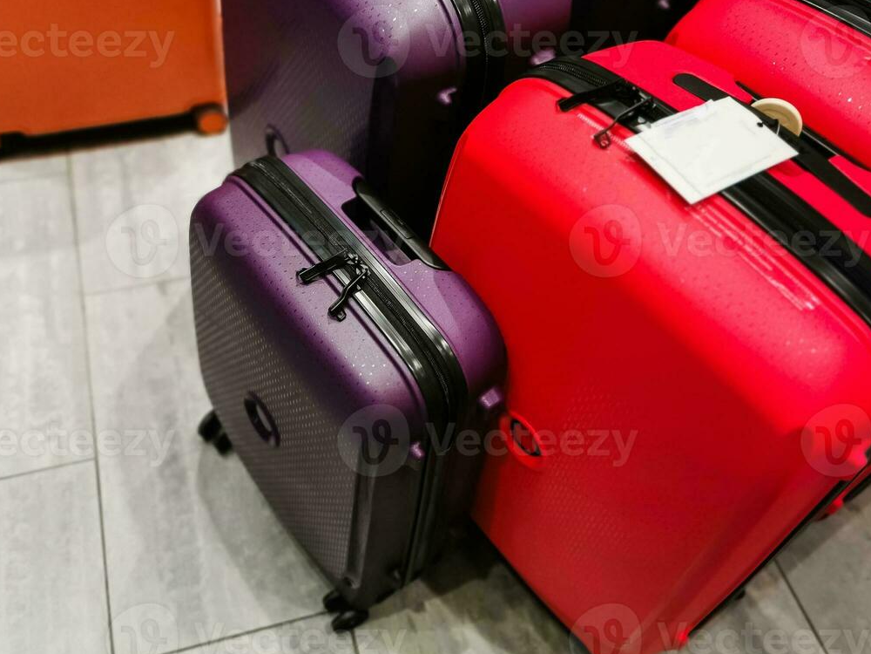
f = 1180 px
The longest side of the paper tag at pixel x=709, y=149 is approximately 13.6 cm.
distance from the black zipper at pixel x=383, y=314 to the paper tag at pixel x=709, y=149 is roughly 33.4 cm
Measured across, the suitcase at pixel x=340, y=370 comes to 30.8 cm.
